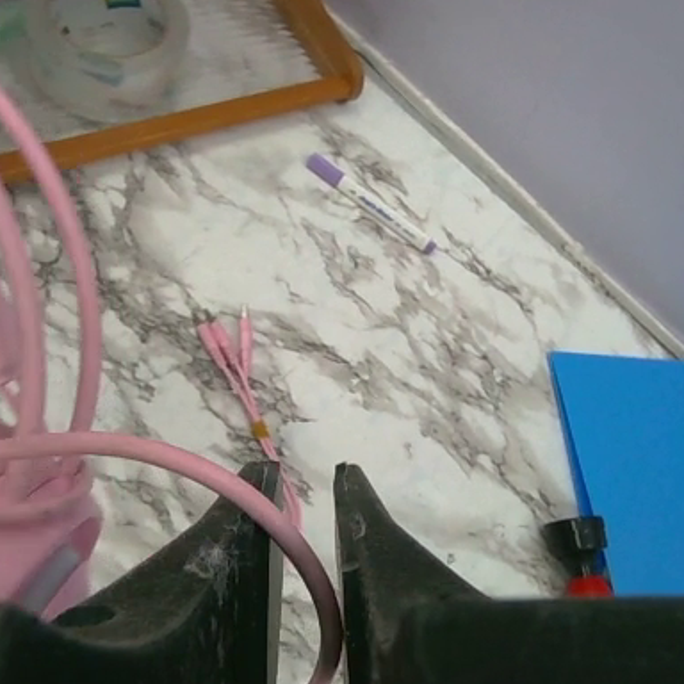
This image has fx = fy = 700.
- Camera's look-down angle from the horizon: 58 degrees
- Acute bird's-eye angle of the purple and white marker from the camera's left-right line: 33 degrees
